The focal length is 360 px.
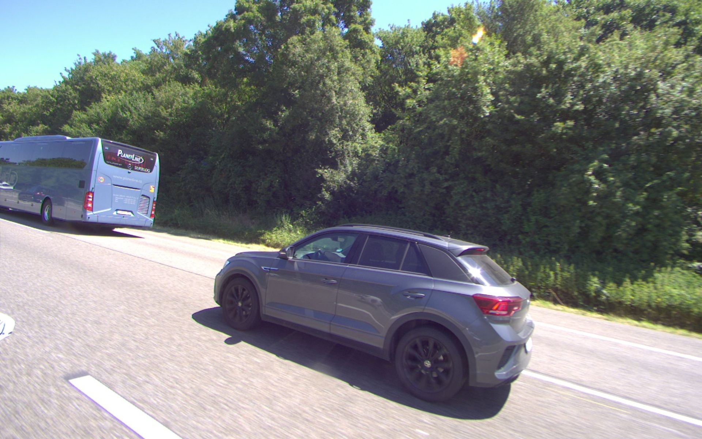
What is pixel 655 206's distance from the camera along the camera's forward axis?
1249 cm

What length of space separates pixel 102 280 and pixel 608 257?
14.9 m

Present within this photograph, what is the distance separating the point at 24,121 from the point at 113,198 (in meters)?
52.3

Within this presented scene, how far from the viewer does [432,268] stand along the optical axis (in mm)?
3506

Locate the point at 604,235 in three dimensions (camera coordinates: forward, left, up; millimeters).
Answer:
(12809, -8946, -221)

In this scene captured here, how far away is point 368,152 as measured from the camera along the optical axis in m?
19.2

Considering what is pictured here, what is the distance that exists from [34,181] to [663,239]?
2430 cm

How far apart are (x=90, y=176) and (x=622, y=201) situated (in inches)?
729

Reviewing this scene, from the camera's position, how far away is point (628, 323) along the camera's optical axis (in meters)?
9.67

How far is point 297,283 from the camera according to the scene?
4259mm

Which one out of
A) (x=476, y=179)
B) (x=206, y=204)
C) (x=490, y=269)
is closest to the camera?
(x=490, y=269)

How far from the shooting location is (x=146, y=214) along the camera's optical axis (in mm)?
13401

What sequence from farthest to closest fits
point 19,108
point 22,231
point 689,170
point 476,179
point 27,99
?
point 27,99 > point 19,108 > point 476,179 > point 689,170 > point 22,231

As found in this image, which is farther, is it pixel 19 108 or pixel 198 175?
pixel 19 108

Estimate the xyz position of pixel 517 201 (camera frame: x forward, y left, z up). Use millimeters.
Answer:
(15459, -7081, 1153)

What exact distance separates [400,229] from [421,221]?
1141mm

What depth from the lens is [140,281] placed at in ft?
22.2

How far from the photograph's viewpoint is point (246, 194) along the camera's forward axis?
24110mm

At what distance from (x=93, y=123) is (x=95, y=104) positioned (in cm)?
257

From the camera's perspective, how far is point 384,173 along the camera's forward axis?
713 inches

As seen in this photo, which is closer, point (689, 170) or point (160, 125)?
point (689, 170)

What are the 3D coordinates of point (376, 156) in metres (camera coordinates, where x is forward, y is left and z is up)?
(19.09, -1.28, 3.70)

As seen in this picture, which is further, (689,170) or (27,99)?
(27,99)
